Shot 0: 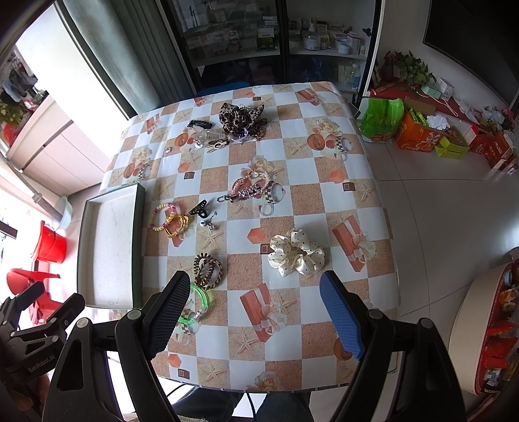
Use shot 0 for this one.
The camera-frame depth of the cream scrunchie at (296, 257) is 32.3cm.
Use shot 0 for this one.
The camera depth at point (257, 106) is 50.3cm.
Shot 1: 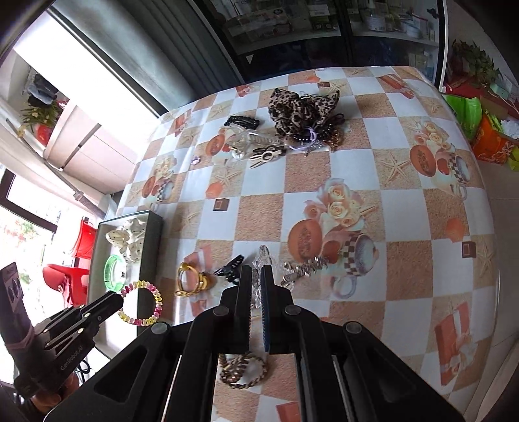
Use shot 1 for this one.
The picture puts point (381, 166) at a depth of 21.9cm.
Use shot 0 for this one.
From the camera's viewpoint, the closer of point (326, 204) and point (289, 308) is point (289, 308).
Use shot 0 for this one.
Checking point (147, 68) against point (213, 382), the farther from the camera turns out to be point (147, 68).
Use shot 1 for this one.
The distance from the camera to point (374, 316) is 16.9cm.
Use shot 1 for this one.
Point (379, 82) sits 25.9cm from the camera.
